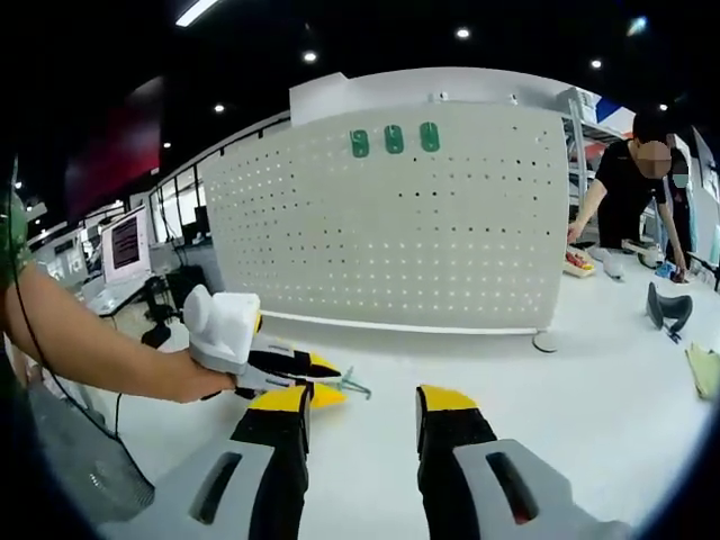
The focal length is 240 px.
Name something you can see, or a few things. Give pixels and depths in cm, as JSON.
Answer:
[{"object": "hook", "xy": [351, 385], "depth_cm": 29.5}]

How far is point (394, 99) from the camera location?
7.105 ft

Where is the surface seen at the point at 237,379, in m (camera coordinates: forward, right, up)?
(0.195, -0.124, -0.100)

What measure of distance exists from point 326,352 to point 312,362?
0.299 feet

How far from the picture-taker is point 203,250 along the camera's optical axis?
2.06 m

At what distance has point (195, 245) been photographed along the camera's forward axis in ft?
7.06

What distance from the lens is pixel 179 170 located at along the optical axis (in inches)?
157.75

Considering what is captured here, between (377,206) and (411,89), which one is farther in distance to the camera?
(411,89)

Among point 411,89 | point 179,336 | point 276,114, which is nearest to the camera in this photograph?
point 179,336

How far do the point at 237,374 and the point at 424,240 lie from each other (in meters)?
0.30

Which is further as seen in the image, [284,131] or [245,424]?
[284,131]

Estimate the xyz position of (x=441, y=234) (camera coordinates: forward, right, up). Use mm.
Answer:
(334, 114, 64)

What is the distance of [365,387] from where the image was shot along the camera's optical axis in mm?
292

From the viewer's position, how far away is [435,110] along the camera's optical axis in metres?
0.27

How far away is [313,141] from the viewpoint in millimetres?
335

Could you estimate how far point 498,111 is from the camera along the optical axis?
9.25 inches

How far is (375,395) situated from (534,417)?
0.21 m

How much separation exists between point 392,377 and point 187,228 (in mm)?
2958
